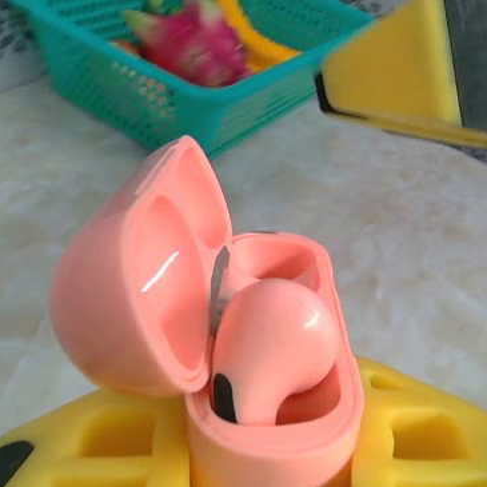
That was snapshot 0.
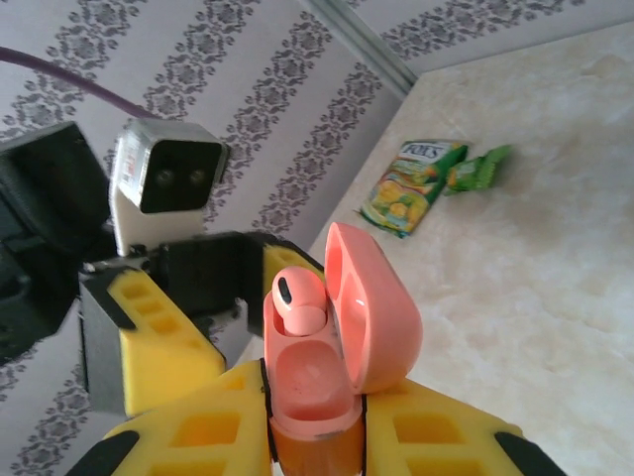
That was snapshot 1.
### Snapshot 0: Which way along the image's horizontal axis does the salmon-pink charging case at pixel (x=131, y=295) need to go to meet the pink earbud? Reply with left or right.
Right

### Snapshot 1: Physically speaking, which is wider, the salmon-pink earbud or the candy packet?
The candy packet

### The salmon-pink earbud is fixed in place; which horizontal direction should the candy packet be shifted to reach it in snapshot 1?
Left

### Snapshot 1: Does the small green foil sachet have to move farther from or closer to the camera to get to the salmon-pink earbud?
Closer

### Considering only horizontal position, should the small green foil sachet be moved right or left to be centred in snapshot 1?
Left

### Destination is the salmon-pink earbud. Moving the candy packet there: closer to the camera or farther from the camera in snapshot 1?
Closer

